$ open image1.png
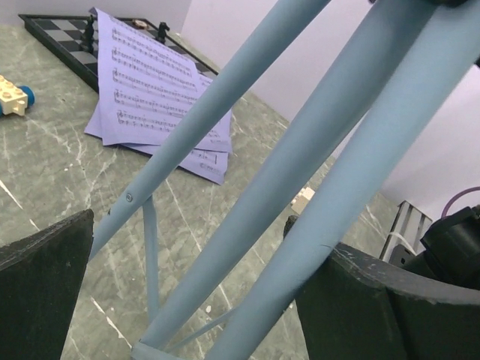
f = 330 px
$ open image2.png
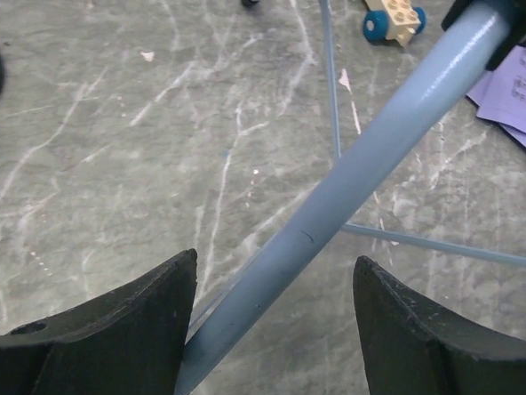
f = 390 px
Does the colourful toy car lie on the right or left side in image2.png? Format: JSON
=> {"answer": "right"}
